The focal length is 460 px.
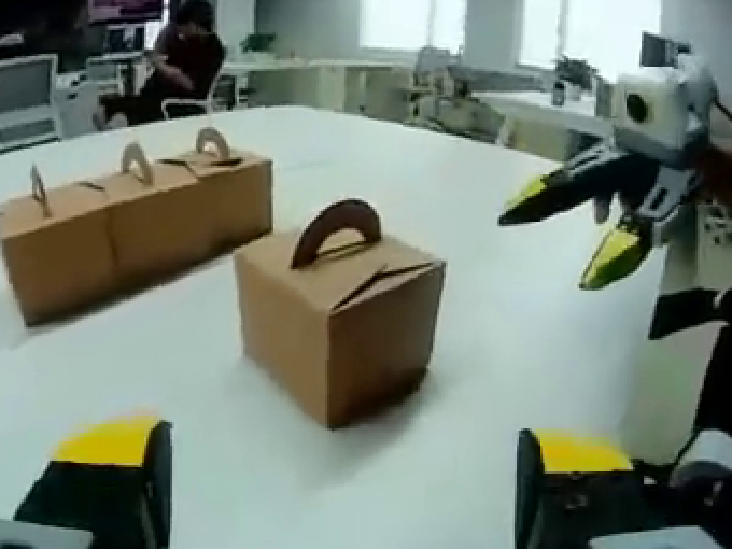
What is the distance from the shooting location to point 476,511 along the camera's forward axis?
21.4 centimetres

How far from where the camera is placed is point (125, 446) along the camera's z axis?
89mm

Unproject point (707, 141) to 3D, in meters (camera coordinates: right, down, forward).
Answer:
(0.270, -0.093, 0.271)

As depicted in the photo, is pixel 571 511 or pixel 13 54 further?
pixel 13 54

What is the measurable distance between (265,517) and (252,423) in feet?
0.226

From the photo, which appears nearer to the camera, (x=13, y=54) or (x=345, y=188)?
(x=345, y=188)

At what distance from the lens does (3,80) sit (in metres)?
1.663

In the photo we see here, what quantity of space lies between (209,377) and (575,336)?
28.9 cm

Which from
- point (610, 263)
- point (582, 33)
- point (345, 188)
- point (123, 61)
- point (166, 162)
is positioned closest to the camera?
point (610, 263)

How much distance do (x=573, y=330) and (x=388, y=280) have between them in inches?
8.06

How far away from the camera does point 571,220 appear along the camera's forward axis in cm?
60.0

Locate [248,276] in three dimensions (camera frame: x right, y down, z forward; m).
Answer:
(-0.071, 0.002, 0.272)

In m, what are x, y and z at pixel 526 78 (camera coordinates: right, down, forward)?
(1.692, -1.964, 4.176)

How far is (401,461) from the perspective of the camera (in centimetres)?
24.4

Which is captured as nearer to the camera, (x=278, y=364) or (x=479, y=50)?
(x=278, y=364)

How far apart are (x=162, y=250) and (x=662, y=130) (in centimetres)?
43.1

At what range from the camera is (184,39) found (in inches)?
87.19

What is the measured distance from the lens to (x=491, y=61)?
4.334 metres

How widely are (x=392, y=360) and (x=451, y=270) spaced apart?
0.631 ft

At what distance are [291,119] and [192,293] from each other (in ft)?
2.822

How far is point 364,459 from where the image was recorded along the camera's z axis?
24.3 centimetres

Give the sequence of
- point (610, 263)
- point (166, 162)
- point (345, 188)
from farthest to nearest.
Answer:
1. point (345, 188)
2. point (166, 162)
3. point (610, 263)

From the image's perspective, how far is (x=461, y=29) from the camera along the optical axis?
437.2cm
